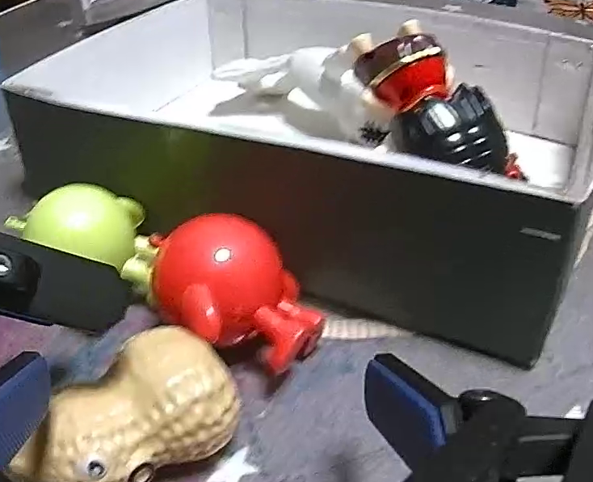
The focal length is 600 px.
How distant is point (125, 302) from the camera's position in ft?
0.517

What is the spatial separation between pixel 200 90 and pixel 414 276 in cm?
26.8

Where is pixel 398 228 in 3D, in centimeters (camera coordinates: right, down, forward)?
(3.6, -0.4, 20.8)

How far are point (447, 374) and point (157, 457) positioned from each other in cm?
11.0

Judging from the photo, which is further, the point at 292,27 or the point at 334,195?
the point at 292,27

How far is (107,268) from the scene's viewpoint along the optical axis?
155mm

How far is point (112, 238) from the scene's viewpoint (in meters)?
0.233

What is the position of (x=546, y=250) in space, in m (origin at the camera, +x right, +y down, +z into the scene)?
(0.082, 0.004, 0.184)

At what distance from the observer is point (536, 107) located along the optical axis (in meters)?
0.341

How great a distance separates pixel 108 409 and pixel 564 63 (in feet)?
0.991

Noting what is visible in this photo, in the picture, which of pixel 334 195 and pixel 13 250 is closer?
pixel 13 250

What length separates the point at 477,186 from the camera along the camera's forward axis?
18.5 centimetres

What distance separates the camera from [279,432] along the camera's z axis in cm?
20.0

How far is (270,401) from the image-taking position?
8.29 inches

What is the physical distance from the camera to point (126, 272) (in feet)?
0.788

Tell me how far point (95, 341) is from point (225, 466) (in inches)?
3.26

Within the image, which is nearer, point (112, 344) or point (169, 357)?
point (169, 357)
